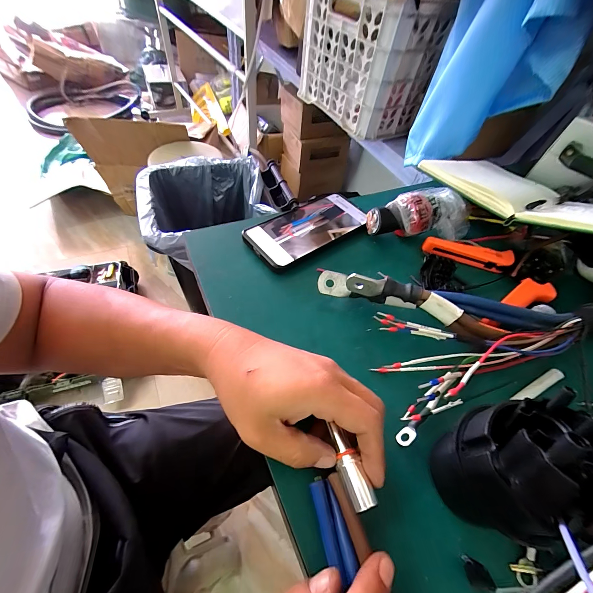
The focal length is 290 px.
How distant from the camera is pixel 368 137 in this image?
74.1 cm

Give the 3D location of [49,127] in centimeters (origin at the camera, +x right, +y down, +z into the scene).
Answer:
(-154.4, -105.2, 178.9)

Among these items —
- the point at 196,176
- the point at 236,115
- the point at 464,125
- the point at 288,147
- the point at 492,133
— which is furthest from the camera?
the point at 236,115

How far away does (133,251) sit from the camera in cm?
142.9

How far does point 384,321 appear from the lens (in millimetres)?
254

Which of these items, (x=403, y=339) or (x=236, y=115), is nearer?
(x=403, y=339)

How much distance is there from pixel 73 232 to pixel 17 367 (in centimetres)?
146.1

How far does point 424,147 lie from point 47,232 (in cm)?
166.3

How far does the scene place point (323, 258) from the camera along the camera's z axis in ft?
1.13

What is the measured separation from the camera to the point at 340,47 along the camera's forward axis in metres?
0.71

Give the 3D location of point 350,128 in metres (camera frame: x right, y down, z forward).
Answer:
(0.148, -0.460, 0.785)

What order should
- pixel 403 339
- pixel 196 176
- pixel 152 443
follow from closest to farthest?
pixel 403 339, pixel 152 443, pixel 196 176

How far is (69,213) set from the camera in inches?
55.45

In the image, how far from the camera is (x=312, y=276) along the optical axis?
0.33 meters

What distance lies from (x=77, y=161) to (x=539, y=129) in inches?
82.42

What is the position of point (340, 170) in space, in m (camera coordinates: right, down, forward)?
(0.228, -0.650, 1.483)

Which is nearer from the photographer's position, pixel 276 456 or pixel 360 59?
pixel 276 456

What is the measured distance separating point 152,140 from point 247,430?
4.382 ft

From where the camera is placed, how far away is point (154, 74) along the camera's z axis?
6.792 ft

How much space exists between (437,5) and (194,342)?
0.79 m

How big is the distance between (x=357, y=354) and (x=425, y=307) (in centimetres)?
7.7

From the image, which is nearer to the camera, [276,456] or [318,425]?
[276,456]

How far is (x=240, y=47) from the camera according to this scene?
4.226ft
